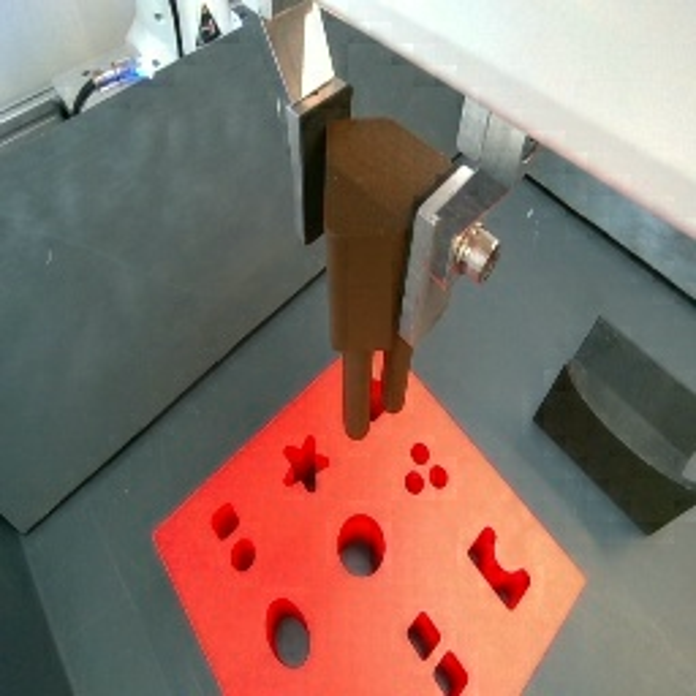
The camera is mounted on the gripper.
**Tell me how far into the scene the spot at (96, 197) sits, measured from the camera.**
approximately 13.1 in

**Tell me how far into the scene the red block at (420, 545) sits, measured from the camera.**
approximately 12.4 in

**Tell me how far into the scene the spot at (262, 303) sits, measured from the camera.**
approximately 18.3 in

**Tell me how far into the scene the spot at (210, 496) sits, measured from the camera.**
approximately 13.0 in

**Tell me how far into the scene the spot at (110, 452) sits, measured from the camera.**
approximately 15.3 in

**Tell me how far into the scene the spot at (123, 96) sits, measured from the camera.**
approximately 13.2 in

